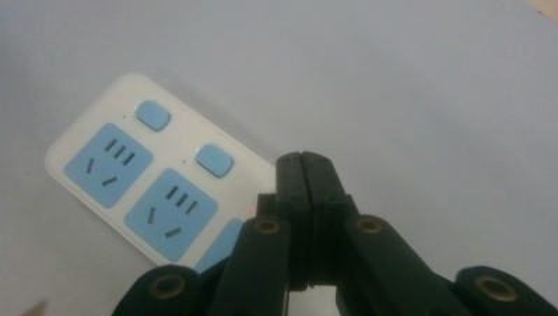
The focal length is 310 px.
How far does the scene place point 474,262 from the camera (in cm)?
17.4

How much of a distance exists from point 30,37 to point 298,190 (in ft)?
0.752

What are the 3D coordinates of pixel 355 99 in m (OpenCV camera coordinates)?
(0.050, -0.038, 0.198)

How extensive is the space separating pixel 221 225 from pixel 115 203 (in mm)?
53

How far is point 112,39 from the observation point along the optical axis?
0.670 feet

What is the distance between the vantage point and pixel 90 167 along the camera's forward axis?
0.151m

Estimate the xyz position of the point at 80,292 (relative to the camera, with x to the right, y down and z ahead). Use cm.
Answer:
(-10.8, 7.3, 16.2)

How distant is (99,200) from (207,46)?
11.9cm

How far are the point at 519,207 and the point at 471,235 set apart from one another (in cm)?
3.6

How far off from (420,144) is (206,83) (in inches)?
5.59

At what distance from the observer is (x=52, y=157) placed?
153mm

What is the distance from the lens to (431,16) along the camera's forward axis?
218 mm

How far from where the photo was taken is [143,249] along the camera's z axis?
142mm

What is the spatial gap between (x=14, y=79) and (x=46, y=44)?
0.031 meters

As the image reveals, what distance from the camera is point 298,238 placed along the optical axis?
0.267 feet

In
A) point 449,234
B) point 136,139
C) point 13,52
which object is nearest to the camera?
point 136,139

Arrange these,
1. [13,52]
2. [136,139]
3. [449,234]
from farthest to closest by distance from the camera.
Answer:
[13,52] → [449,234] → [136,139]

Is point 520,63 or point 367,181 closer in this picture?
point 367,181

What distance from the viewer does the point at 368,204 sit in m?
0.180

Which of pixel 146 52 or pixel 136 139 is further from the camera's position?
pixel 146 52

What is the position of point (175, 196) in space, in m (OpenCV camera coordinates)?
(-0.051, 0.019, 0.148)

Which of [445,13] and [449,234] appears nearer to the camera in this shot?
[449,234]

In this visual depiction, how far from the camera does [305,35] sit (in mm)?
210
